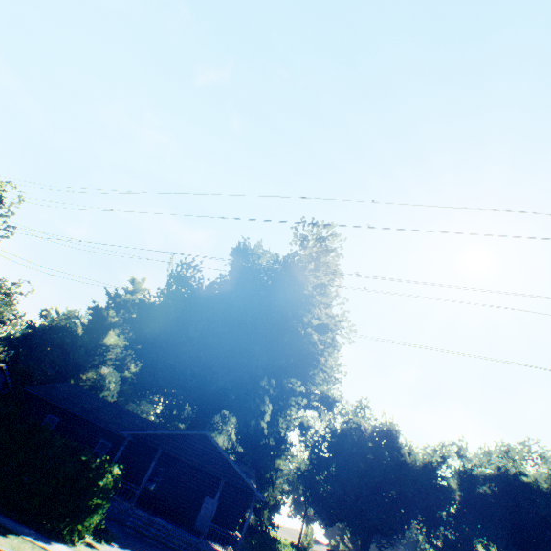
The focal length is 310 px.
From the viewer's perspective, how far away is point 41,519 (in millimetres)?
12398

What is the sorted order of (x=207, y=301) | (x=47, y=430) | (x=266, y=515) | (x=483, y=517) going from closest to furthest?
(x=47, y=430)
(x=207, y=301)
(x=266, y=515)
(x=483, y=517)

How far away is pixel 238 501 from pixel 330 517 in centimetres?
3229

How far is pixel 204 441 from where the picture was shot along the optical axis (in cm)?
2310

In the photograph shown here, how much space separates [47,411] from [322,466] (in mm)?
41512

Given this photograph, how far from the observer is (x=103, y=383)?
56.4 metres

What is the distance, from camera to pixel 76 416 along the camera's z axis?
26393 millimetres

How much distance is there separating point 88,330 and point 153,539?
102ft

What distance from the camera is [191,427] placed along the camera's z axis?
3457 centimetres

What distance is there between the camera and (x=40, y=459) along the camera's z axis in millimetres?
13271

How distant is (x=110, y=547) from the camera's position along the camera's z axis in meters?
14.5

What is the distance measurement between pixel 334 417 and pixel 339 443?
42.6 ft

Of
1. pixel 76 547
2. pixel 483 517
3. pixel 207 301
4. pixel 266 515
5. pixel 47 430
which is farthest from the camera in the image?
pixel 483 517

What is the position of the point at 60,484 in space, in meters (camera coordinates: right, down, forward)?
(-9.03, 8.83, 12.92)

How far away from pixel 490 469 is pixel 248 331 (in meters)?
38.6

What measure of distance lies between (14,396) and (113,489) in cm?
3151

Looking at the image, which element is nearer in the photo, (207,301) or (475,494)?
(207,301)

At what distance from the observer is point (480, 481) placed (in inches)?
1476

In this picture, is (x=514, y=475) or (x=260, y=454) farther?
(x=514, y=475)

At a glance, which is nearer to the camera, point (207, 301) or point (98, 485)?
point (98, 485)

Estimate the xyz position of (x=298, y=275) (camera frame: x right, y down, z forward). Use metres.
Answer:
(2.14, 0.08, 28.42)

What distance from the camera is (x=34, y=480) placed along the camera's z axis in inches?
509

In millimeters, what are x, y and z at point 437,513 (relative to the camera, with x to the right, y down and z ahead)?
(22845, 33755, 44638)
